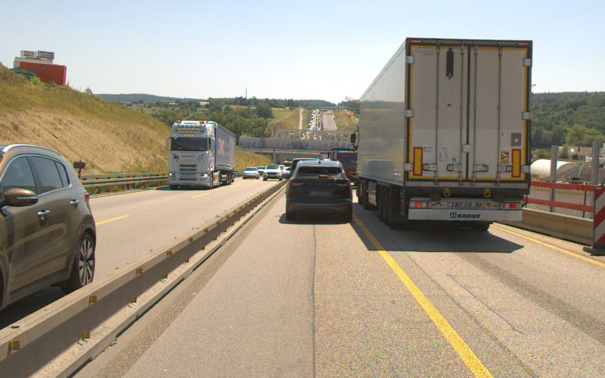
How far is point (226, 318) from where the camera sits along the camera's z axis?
24.0ft

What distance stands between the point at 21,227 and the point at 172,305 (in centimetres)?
193

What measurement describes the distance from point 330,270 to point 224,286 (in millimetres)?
1951

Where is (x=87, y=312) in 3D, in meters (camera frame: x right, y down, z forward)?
(-1.64, 0.90, 5.68)

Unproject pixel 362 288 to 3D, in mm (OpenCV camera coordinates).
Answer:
(732, 1166, 9002)

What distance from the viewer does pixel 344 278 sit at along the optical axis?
9.86 m

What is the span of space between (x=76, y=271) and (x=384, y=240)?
7.78 m

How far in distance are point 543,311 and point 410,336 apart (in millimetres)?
2036

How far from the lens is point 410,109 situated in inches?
566

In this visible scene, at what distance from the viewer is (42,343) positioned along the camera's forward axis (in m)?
4.78

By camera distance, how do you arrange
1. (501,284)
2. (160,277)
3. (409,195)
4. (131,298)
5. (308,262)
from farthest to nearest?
(409,195) → (308,262) → (501,284) → (160,277) → (131,298)

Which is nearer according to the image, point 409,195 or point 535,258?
point 535,258

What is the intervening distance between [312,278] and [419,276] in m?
1.50

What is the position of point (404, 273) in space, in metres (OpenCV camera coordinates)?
(1.43, 1.13, 10.31)

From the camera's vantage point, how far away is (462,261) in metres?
11.7

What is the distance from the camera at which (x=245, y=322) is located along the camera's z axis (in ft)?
23.5

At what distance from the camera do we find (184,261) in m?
10.1

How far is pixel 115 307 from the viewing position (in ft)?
21.7

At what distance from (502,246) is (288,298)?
6.90 meters

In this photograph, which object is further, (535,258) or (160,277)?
(535,258)

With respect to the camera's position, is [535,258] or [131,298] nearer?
[131,298]

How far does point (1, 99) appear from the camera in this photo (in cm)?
4891

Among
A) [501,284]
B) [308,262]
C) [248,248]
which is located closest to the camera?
[501,284]
